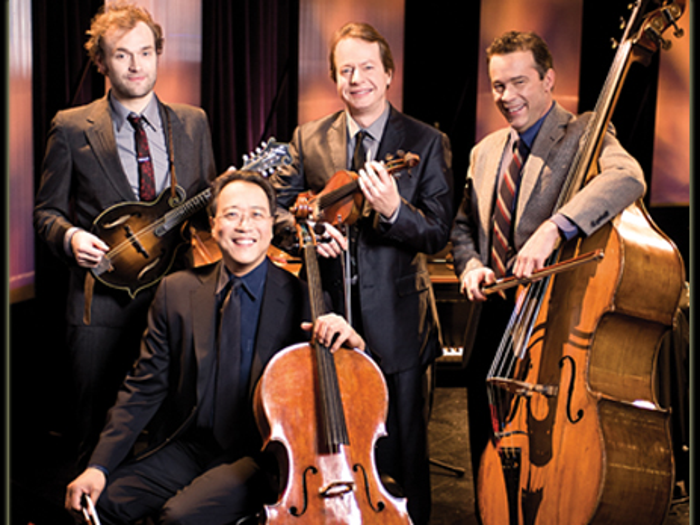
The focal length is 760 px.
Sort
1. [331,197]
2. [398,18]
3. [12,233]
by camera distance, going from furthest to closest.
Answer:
1. [398,18]
2. [12,233]
3. [331,197]

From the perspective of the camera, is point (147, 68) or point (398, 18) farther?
point (398, 18)

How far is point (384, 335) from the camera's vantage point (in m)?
2.29

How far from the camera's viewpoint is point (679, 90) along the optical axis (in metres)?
3.32

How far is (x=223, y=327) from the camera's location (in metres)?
2.05

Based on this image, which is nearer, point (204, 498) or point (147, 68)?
point (204, 498)

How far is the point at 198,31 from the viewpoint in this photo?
3.98m

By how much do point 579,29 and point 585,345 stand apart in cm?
361

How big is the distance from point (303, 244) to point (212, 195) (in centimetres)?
31

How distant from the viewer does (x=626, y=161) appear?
6.61ft

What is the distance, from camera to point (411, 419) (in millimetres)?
2349

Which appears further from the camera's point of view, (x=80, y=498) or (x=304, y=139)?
(x=304, y=139)

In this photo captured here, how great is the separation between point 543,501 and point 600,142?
3.09 ft

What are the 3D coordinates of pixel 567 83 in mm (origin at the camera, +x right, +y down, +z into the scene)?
(1441, -1181, 5026)

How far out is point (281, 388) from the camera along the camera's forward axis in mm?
1828

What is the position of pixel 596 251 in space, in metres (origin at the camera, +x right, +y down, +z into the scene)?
(0.60, -0.03, 1.86)

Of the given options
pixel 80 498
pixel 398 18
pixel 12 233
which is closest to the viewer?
pixel 80 498

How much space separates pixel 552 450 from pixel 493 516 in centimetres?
31

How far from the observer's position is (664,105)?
4.27 metres

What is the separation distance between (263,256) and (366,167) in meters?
0.38

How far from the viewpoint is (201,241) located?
114 inches

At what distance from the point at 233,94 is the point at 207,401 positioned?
2.45 meters

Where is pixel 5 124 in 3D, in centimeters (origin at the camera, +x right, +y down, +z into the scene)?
(-79, -32, 175)
